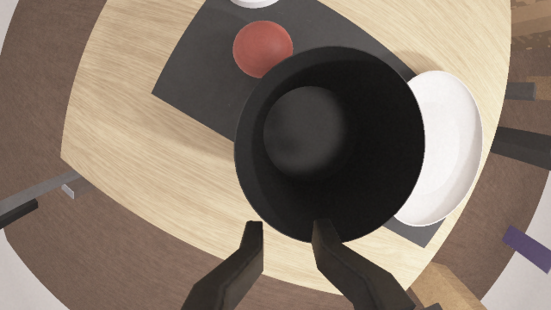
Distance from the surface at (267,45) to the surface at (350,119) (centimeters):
14.4 centimetres
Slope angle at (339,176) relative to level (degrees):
78 degrees
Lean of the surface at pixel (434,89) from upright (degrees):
68 degrees
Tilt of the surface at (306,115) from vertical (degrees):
90 degrees
